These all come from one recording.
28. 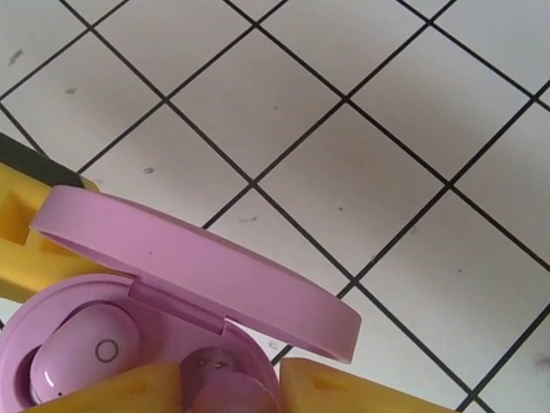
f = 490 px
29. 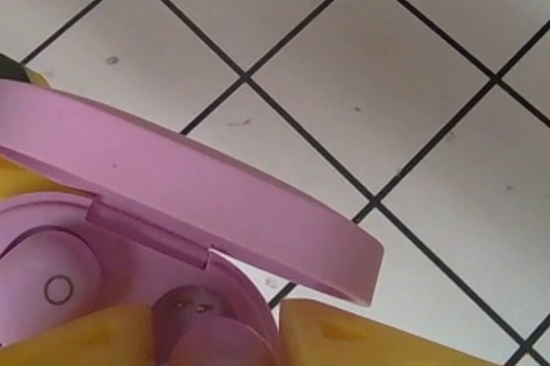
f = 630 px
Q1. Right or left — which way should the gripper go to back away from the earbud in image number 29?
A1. right

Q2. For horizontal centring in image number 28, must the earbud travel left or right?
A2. right

